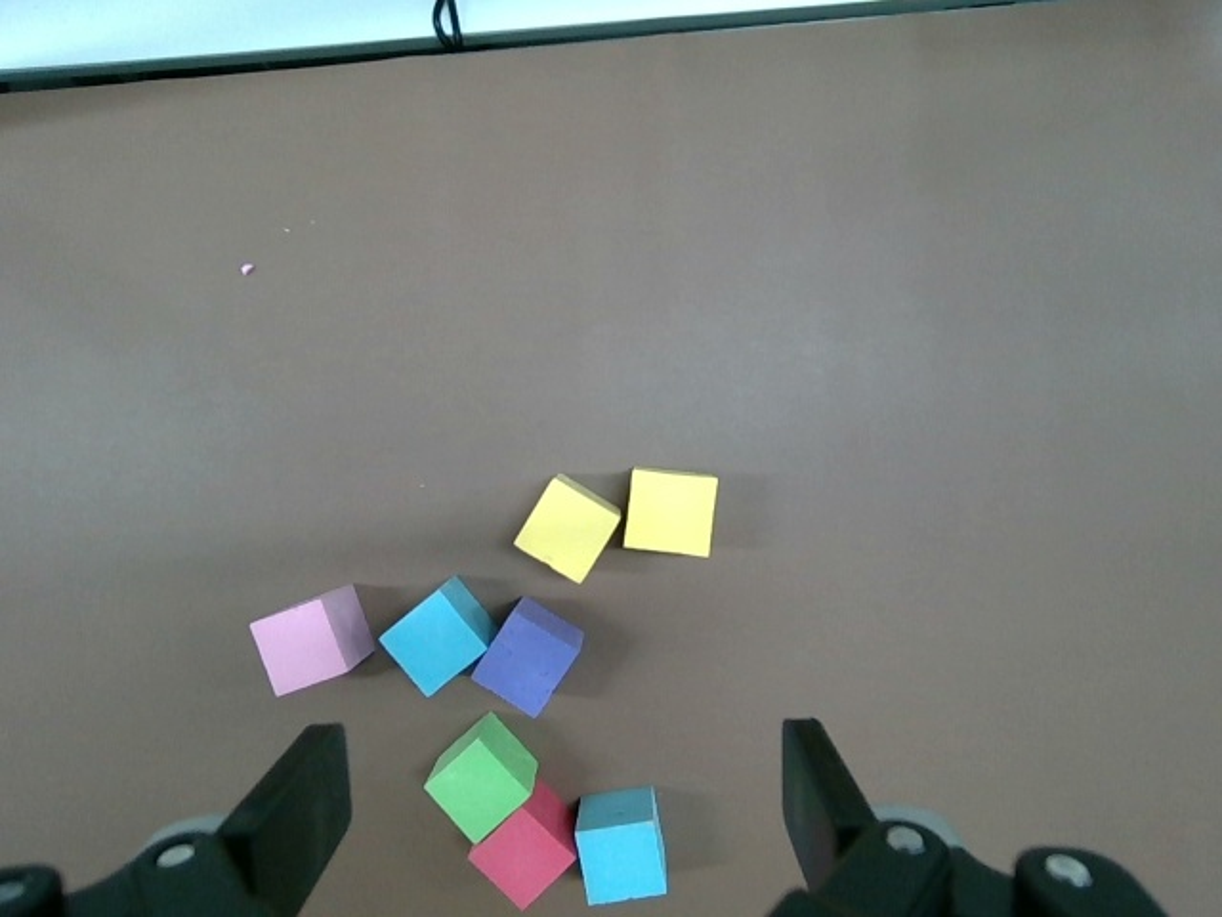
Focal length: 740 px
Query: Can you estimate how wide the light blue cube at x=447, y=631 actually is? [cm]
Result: 7.5 centimeters
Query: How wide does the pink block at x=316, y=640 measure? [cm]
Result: 5.7 centimeters
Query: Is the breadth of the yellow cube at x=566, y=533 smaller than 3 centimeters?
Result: no
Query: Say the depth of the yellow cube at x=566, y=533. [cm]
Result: 55.0 centimeters
